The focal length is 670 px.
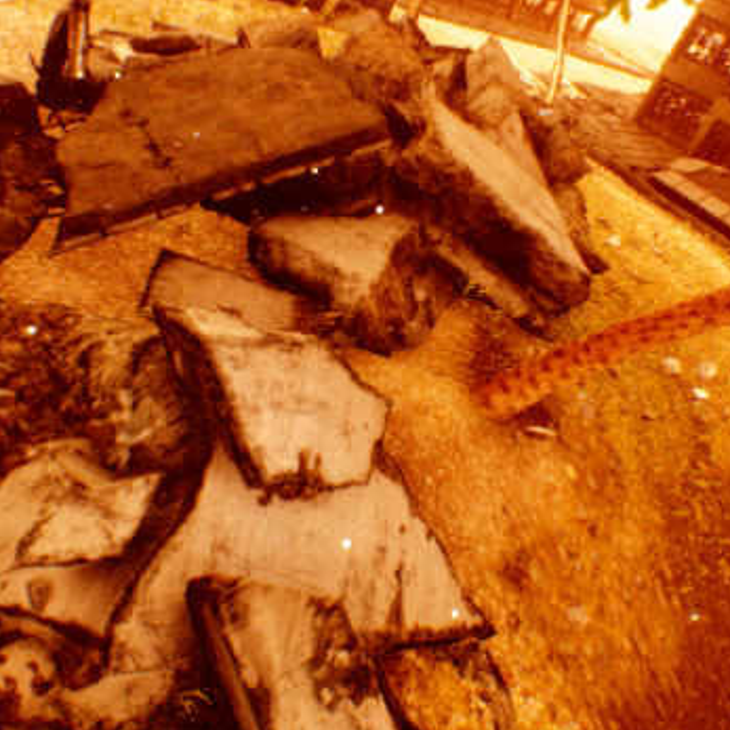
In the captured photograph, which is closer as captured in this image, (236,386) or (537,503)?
(236,386)

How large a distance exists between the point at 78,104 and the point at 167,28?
4.86m

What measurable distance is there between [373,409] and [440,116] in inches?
199

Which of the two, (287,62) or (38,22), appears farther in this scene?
(38,22)

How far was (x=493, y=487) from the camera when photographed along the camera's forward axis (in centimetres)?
722

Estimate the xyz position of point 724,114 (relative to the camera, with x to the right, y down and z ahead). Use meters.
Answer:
(13.53, -9.42, 23.60)

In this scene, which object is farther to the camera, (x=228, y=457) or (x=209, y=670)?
(x=228, y=457)

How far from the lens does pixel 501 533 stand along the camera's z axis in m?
6.99

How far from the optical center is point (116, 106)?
757cm

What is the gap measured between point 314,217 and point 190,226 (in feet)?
4.91

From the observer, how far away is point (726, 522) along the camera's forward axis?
1070 cm

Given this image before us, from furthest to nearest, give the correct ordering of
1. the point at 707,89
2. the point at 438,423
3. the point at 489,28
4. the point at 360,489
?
1. the point at 489,28
2. the point at 707,89
3. the point at 438,423
4. the point at 360,489

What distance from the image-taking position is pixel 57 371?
5.42 metres

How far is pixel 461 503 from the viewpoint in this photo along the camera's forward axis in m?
6.85

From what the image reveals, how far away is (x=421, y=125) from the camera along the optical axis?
8.90 meters

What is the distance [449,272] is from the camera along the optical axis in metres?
8.77

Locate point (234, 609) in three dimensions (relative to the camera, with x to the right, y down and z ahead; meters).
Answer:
(-0.64, 1.20, 3.61)

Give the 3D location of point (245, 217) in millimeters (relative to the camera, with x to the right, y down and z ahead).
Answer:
(-1549, -1958, 8715)

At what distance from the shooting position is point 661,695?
7.91 m

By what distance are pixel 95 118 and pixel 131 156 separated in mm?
897

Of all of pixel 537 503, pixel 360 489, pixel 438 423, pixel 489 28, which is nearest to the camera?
pixel 360 489

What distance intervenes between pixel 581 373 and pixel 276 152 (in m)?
4.00

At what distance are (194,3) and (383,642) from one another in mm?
16077
